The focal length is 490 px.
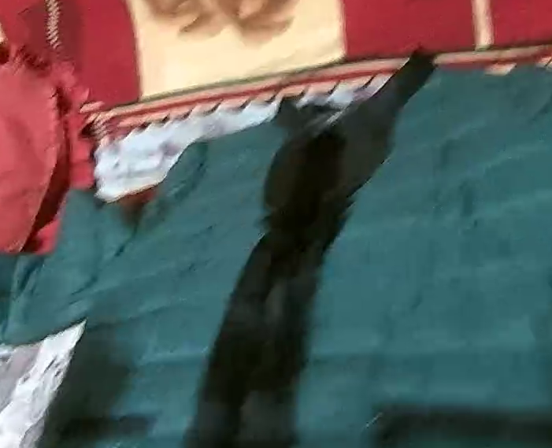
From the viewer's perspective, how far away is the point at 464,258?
247 millimetres

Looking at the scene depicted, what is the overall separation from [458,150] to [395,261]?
0.373ft

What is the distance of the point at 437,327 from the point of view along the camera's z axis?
0.224 meters

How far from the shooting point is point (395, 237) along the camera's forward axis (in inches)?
11.26

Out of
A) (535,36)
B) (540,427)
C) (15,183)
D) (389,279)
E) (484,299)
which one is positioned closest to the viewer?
(540,427)

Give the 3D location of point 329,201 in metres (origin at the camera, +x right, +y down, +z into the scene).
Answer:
(0.038, -0.017, 0.355)

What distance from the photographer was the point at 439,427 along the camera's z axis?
0.621 feet

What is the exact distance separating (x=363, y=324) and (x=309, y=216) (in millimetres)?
122

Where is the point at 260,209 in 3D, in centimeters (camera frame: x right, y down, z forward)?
(-1.3, -1.3, 40.1)

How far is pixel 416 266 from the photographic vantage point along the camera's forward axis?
0.854ft

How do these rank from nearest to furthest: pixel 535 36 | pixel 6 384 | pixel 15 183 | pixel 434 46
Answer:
pixel 535 36 → pixel 434 46 → pixel 6 384 → pixel 15 183

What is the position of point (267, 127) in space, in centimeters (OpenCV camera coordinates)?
(-1.0, -10.8, 53.0)

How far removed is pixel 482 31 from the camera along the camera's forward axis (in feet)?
1.404

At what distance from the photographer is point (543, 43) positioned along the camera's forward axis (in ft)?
1.323

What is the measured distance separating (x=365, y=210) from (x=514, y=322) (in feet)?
0.456

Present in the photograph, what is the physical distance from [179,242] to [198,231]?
2.0 cm

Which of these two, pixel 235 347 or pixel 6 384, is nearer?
pixel 235 347

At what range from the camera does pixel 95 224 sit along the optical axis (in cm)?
50.0

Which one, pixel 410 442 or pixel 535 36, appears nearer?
pixel 410 442

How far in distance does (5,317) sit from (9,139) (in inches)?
10.32

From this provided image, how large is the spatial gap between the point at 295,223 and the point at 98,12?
0.471 meters

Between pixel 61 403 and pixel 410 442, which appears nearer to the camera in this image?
pixel 410 442

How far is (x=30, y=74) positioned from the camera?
26.66 inches
